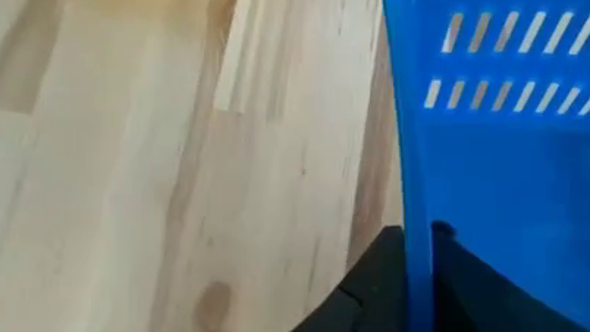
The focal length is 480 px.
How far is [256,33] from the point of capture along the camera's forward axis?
29.1 centimetres

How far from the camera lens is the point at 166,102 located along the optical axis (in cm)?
28.2

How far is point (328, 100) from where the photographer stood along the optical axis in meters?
0.280

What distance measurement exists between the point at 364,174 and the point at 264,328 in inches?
3.89

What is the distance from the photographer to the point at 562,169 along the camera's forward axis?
16.3cm

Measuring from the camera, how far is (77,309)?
0.259 metres

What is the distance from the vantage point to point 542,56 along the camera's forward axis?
141 millimetres

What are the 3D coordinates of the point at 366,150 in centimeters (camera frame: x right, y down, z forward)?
(4.2, -0.9, 27.3)

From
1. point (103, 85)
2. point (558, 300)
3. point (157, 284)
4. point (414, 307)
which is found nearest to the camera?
point (414, 307)

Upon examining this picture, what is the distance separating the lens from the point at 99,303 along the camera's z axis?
25.9 centimetres

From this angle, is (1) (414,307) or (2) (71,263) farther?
(2) (71,263)

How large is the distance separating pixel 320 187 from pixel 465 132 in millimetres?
114

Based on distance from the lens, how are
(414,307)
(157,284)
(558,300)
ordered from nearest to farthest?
1. (414,307)
2. (558,300)
3. (157,284)

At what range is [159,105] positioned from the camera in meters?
0.281

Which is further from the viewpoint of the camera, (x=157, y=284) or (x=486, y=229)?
(x=157, y=284)

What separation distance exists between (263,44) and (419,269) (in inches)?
9.08

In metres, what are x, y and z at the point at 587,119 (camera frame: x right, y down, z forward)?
(0.109, -0.017, 0.163)

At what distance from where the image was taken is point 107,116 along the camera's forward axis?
28.1 cm

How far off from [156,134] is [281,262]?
9.9 cm

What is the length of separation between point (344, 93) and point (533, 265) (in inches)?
6.17

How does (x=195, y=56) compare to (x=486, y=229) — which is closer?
(x=486, y=229)

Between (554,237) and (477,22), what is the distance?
82 millimetres

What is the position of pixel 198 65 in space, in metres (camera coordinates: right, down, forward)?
(-0.055, -0.058, 0.286)
